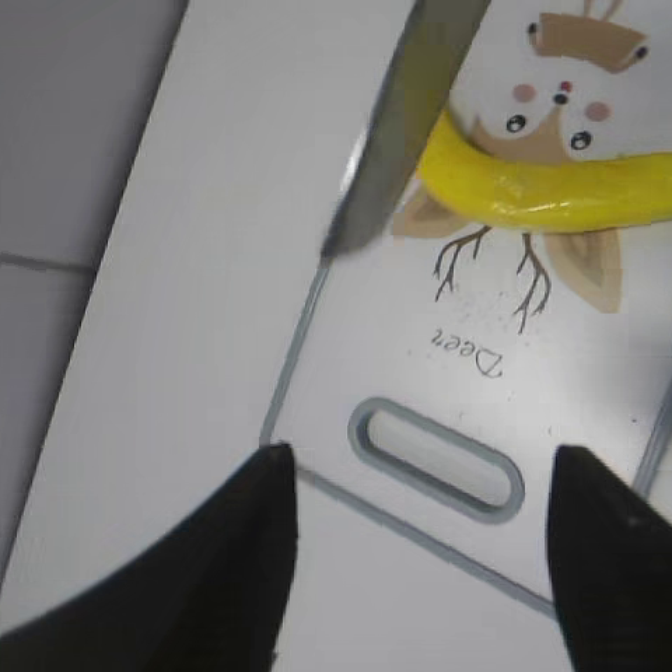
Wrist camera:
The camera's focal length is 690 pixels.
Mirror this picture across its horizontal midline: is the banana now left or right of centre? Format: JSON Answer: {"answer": "right"}
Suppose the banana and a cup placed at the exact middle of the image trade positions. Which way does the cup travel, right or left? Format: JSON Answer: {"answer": "right"}
